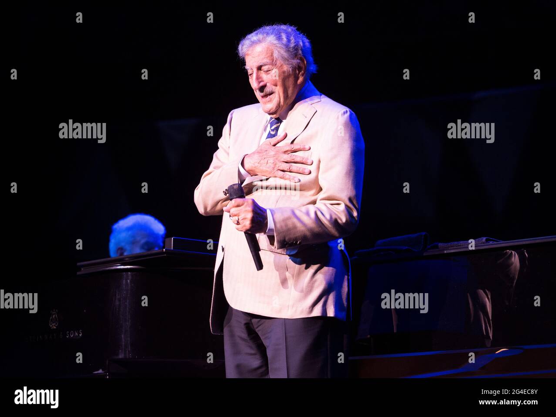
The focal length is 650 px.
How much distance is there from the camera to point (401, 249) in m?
3.09

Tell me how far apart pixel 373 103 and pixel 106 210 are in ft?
8.24

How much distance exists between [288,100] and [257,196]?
0.35 m

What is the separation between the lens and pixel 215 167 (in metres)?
2.37

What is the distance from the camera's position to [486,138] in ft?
17.0

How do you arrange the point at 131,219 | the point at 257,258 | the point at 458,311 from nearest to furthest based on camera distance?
the point at 257,258, the point at 458,311, the point at 131,219

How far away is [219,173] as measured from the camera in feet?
7.34

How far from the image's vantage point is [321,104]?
7.37 feet

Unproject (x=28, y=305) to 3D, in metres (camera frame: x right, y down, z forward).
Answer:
(-1.28, 0.50, 3.36)

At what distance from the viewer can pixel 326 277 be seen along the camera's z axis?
6.86 feet

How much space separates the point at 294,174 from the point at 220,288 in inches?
18.3

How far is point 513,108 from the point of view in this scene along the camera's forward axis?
16.8 feet

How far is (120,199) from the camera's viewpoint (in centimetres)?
579

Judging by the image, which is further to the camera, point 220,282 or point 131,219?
point 131,219

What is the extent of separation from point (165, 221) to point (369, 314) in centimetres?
281

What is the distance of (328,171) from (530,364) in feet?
3.69

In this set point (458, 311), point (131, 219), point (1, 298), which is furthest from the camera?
point (131, 219)

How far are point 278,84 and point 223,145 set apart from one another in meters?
0.36

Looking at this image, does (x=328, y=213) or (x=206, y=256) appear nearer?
(x=328, y=213)

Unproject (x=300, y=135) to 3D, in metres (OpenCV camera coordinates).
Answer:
(0.08, -0.25, 2.21)

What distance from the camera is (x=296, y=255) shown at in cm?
210

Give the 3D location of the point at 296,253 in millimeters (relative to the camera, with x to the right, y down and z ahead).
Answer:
(59, 143, 2098)

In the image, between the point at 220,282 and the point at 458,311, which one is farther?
the point at 458,311
